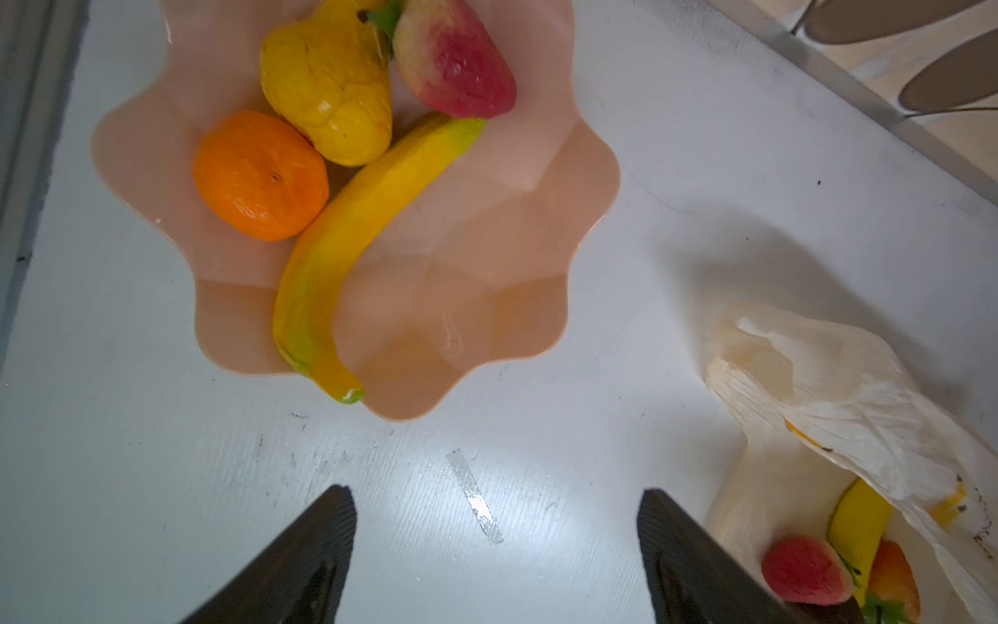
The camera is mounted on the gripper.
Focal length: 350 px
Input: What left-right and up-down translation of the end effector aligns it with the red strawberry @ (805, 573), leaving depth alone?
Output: 11.5 inches to the right, 10.6 inches down.
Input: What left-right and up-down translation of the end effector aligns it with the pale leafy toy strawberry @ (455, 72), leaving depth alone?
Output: 0.9 inches to the left, 4.3 inches up.
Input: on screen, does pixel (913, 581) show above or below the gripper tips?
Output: Below.
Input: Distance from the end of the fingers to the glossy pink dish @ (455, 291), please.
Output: 6.6 inches.
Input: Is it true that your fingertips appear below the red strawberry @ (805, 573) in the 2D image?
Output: No.
